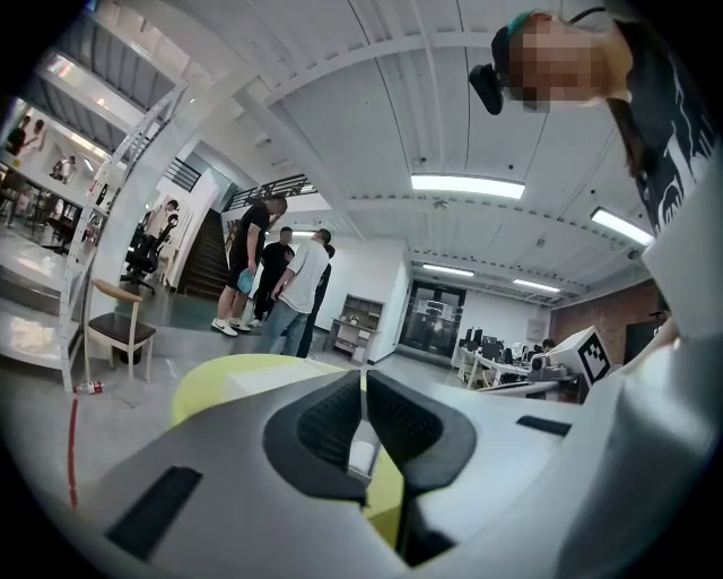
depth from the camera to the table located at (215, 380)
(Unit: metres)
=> 0.29 m
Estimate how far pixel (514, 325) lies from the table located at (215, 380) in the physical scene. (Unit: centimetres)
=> 686 cm
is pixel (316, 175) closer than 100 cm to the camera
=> No
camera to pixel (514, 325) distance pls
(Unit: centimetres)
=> 444 cm
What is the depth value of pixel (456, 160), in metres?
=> 1.54 m
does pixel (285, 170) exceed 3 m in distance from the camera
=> Yes
